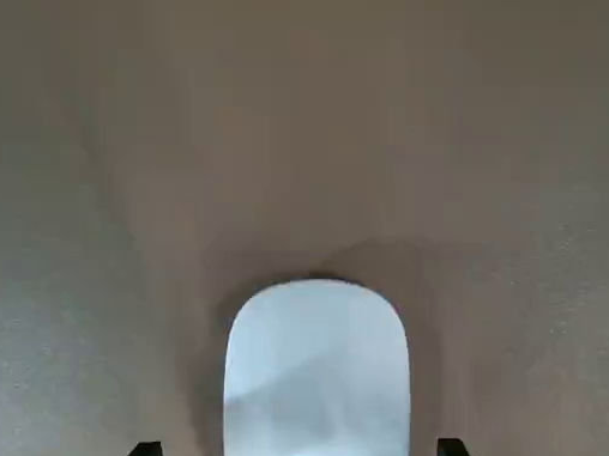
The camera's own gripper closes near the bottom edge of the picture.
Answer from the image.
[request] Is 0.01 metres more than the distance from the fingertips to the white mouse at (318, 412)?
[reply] no
